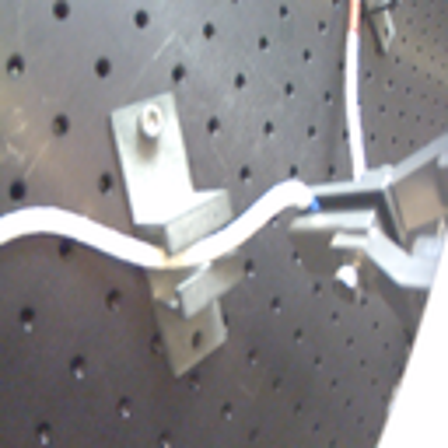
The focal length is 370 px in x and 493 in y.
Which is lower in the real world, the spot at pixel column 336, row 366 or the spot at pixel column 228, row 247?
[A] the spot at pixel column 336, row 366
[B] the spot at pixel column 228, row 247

[A]

